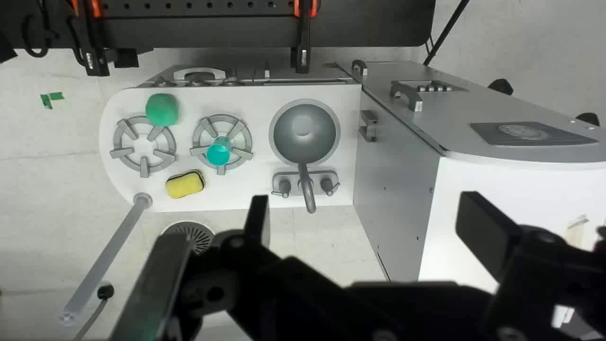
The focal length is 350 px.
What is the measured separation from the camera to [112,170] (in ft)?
2.599

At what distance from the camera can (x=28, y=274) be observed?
1.436 m

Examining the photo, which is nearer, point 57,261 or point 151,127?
point 151,127

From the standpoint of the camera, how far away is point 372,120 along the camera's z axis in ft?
2.127

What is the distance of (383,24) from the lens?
646 millimetres

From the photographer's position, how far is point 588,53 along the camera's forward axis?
1.192 metres

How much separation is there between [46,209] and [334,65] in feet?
3.955

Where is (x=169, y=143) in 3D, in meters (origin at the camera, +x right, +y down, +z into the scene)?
(-0.298, -0.063, 0.770)

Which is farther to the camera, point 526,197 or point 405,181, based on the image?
point 405,181

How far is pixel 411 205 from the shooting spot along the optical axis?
502 millimetres

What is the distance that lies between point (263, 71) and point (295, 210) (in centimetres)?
68.1

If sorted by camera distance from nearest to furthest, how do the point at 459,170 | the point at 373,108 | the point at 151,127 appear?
the point at 459,170 → the point at 373,108 → the point at 151,127

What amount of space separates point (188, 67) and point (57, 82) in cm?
61.1

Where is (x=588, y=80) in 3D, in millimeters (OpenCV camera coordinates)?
(1008, -325, 1232)

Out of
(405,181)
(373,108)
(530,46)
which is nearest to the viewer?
(405,181)

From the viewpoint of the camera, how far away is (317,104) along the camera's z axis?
756 mm

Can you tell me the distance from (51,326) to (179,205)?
1.254 meters

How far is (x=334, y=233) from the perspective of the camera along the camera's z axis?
1.443 metres

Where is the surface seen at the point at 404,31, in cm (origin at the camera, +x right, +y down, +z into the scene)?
(18.9, -26.6, 65.8)

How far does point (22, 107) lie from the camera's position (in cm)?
116.6

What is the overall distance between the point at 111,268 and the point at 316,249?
86.6 centimetres

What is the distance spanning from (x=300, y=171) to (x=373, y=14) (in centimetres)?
32.1

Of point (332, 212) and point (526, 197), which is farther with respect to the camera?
point (332, 212)
